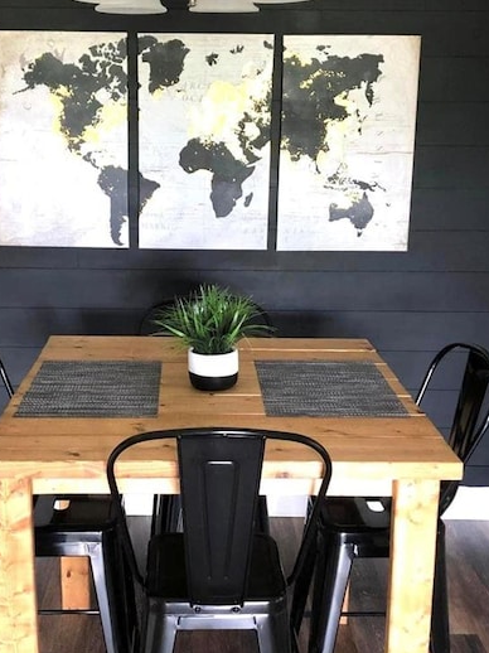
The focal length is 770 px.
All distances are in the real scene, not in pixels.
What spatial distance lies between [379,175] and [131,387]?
139 centimetres

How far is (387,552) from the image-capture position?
1887 millimetres

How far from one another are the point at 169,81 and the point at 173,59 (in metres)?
0.08

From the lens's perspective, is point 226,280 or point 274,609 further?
point 226,280

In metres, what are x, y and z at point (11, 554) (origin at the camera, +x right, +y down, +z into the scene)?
(-0.47, 0.46, 1.55)

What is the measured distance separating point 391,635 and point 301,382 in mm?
683

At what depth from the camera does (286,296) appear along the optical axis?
9.75ft

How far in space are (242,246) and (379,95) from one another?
2.43 ft

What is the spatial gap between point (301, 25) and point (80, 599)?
2.10 meters

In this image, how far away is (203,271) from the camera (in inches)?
116

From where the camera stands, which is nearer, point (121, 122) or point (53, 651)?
point (53, 651)

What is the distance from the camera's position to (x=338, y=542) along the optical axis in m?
1.89

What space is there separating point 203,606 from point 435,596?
0.66m

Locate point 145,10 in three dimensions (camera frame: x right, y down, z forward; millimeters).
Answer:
(-251, -800, 1933)

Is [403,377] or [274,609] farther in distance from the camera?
[403,377]

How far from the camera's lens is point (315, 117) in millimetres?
2840

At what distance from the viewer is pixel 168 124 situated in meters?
2.81

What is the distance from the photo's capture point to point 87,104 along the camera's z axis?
2.79m

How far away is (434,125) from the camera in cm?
286

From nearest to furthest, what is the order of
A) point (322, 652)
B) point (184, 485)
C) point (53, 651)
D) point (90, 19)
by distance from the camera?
point (184, 485)
point (322, 652)
point (53, 651)
point (90, 19)

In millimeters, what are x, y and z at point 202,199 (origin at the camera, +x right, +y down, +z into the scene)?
(-159, -474, 2876)

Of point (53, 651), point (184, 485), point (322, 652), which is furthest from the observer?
point (53, 651)

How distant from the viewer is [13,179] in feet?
9.25
